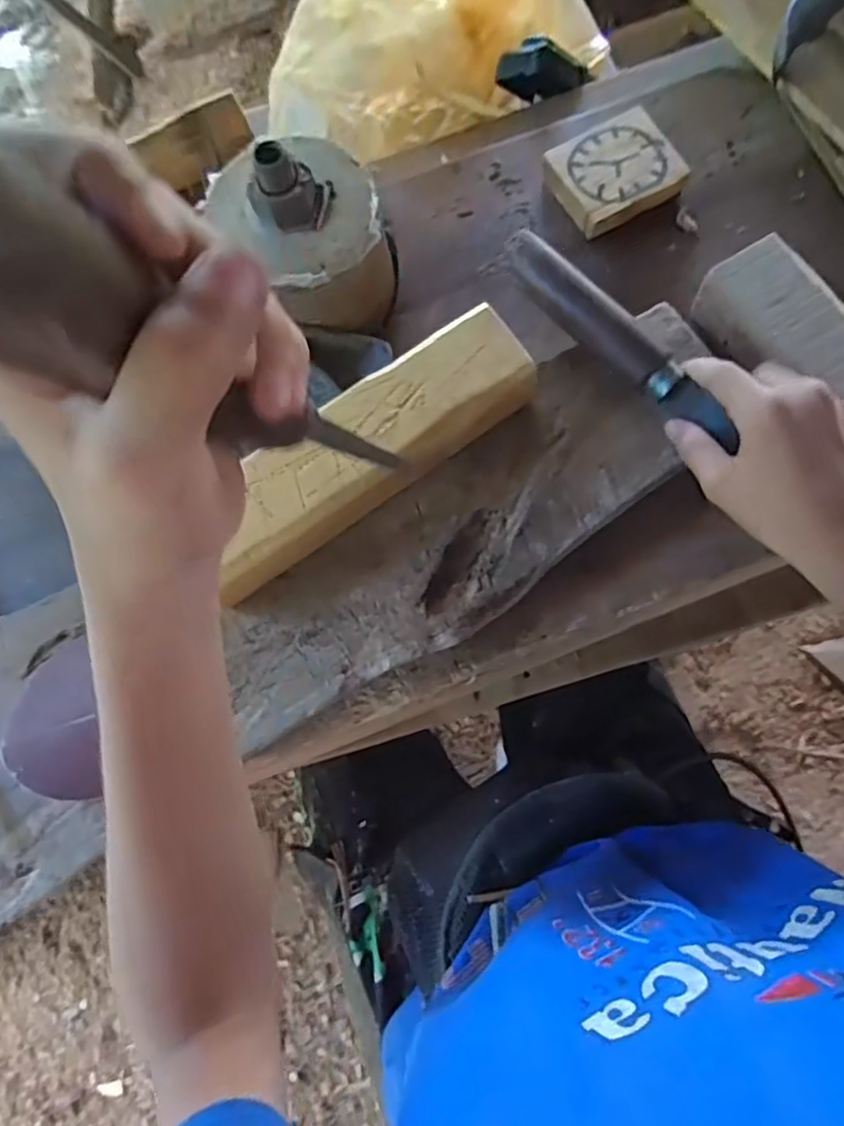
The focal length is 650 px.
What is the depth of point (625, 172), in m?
0.424
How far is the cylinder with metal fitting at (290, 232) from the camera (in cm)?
39.1
